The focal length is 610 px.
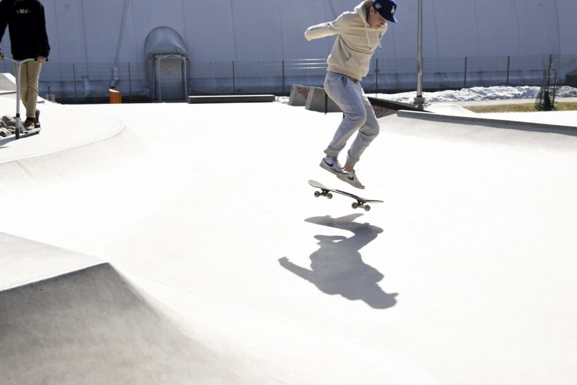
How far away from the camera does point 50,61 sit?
30959mm

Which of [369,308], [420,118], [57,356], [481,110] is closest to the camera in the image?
[57,356]

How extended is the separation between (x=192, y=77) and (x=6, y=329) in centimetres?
3128

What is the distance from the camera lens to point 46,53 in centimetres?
776

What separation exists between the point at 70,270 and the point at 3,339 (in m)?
0.36

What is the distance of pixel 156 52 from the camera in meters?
30.6

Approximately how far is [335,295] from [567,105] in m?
27.1

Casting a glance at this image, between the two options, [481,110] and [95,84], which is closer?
[481,110]

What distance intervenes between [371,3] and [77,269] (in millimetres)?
4037

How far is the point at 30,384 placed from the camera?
194cm

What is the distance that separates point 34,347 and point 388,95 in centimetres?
2883

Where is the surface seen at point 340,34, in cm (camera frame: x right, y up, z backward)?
(49, 149, -573)

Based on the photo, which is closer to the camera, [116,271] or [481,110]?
[116,271]

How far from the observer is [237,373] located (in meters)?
2.44

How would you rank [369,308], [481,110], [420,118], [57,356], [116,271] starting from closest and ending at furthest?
[57,356]
[116,271]
[369,308]
[420,118]
[481,110]

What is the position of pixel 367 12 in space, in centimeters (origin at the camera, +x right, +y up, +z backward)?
(71, 163, -547)

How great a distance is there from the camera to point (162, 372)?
7.27 ft

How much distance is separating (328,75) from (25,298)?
4372mm

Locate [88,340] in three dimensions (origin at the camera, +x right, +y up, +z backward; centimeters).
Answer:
(-71, -52, -215)

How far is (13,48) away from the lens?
7558 mm

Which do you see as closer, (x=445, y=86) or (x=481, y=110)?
(x=481, y=110)

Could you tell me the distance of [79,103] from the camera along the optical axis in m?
31.3

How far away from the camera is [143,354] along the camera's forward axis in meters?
2.25
